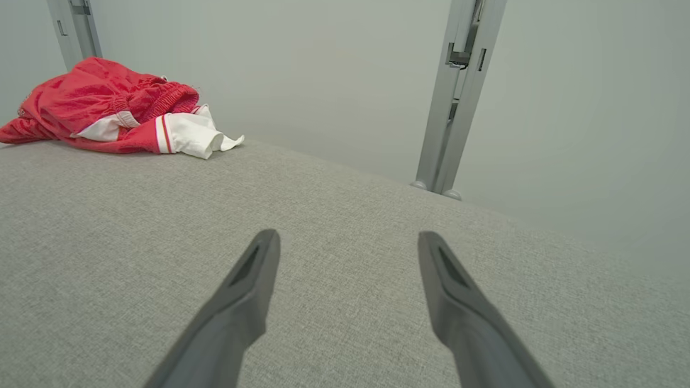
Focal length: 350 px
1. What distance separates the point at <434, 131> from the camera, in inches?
It's about 26.7 in away.
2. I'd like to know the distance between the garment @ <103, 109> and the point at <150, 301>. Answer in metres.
I get 0.302 m.
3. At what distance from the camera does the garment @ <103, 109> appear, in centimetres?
Its depth is about 41.7 cm.
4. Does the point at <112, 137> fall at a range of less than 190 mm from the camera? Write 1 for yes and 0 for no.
0
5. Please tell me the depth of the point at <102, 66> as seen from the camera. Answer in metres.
Approximately 0.506 m.
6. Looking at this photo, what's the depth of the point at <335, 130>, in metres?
Around 0.773 m.
